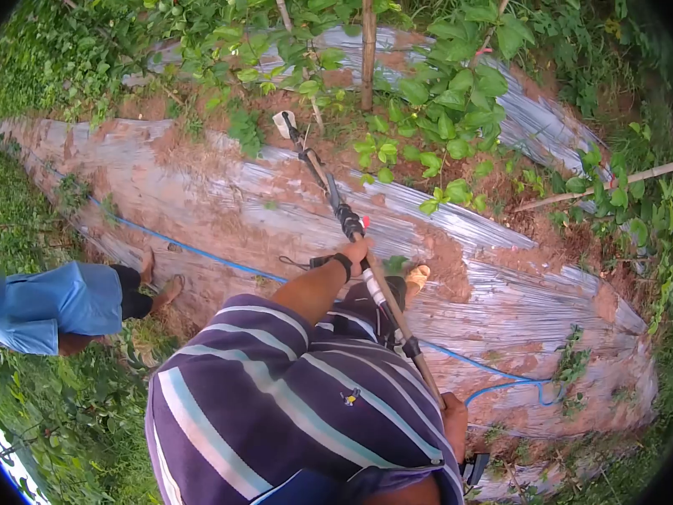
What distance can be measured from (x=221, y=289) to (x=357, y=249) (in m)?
1.010

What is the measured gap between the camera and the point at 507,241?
1.140 meters

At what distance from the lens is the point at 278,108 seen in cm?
126.1

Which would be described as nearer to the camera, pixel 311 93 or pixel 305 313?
pixel 305 313

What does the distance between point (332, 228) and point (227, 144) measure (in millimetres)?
782

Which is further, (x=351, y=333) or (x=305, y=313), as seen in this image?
(x=351, y=333)

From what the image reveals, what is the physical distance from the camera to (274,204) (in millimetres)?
1317

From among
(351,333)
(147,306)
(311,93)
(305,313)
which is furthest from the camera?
(147,306)

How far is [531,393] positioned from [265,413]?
184.5 centimetres

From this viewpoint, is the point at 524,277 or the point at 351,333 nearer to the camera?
the point at 351,333

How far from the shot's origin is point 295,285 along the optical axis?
1.390 ft

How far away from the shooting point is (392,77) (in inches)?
42.42

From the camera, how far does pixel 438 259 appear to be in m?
1.205

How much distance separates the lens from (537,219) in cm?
111.9

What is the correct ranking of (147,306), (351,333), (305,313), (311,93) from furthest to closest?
1. (147,306)
2. (311,93)
3. (351,333)
4. (305,313)

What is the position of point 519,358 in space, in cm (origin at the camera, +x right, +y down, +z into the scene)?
(103.7, 60.8, 111.3)

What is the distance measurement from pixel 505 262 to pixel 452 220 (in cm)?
39.7

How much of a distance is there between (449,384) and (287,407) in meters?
1.378

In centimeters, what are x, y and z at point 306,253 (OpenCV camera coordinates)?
(-15.5, 0.6, 133.1)

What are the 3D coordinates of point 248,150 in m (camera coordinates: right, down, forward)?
(-0.438, -0.505, 1.173)

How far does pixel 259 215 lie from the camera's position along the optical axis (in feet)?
4.417

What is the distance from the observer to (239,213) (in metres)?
1.361

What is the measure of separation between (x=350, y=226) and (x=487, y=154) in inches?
39.02
